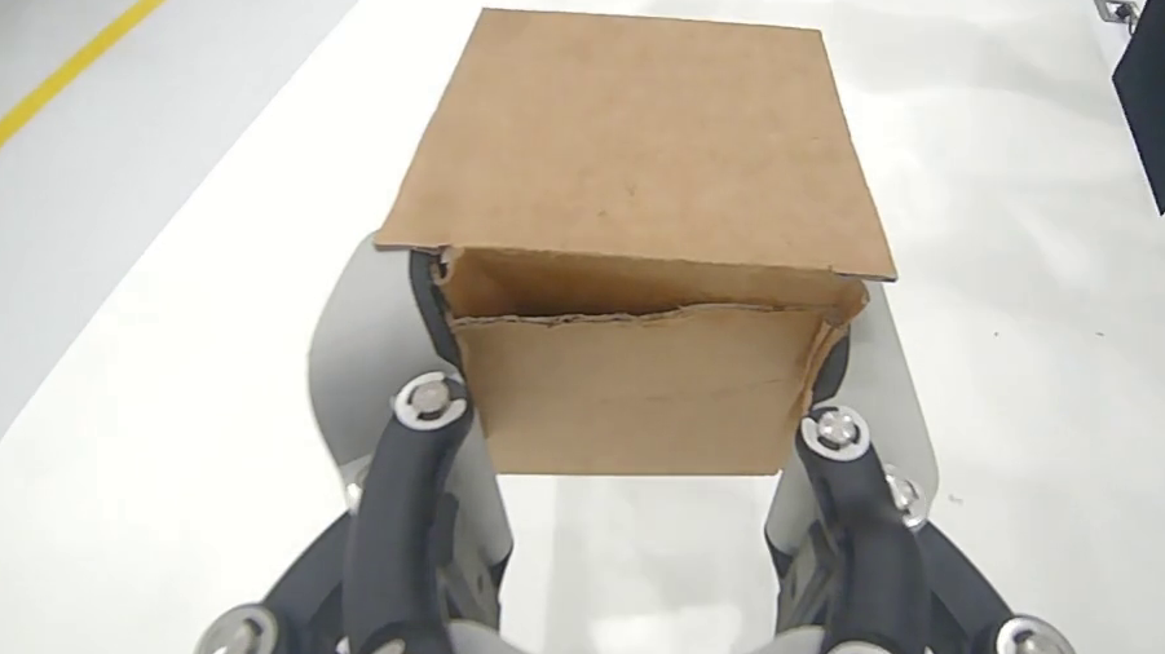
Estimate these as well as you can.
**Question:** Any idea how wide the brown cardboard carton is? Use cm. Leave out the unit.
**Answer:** 8.2

